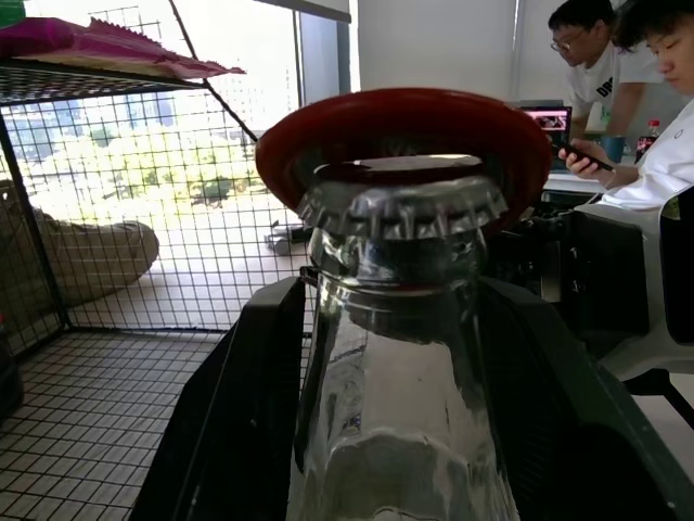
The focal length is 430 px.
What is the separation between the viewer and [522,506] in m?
0.076

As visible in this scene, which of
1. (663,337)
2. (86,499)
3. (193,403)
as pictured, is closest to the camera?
(193,403)

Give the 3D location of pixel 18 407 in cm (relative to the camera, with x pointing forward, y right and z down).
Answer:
(28.4, -22.2, 9.8)

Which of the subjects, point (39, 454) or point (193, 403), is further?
point (39, 454)

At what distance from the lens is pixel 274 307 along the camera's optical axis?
0.083 metres

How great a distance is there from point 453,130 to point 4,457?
31.7 cm

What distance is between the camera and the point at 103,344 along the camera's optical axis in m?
0.371

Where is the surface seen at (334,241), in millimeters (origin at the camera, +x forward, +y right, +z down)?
(77, -3, -4)

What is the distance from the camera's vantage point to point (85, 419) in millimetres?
278

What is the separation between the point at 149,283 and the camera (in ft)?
1.640

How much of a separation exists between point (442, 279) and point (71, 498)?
0.246 m

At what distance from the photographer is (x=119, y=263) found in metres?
0.476

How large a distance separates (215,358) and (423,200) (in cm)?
4.3

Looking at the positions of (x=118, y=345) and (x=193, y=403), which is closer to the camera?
(x=193, y=403)

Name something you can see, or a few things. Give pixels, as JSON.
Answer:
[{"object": "red ring", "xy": [405, 128]}]

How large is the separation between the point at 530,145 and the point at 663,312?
0.114 m

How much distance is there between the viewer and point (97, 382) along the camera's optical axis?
0.319 meters

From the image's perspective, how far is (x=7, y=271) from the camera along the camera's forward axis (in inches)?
14.08
